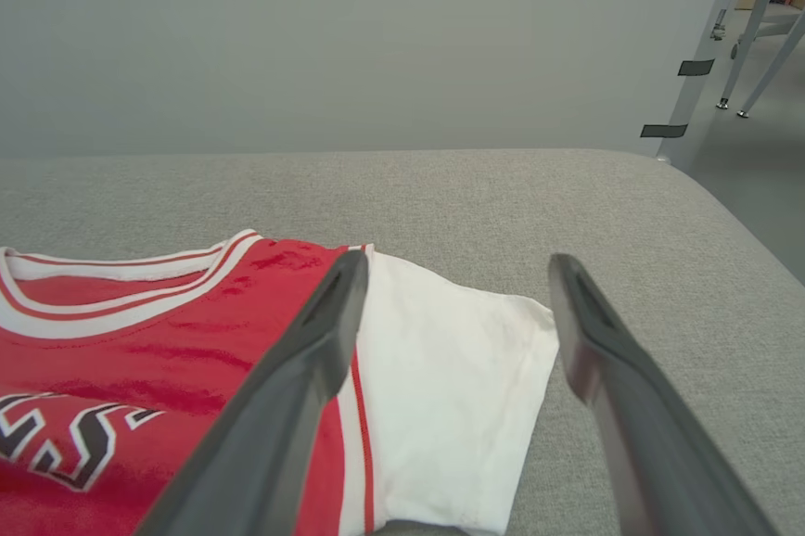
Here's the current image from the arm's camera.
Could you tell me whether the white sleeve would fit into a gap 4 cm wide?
no
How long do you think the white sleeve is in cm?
12.1 cm
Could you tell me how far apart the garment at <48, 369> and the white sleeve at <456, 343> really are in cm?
20.2 cm
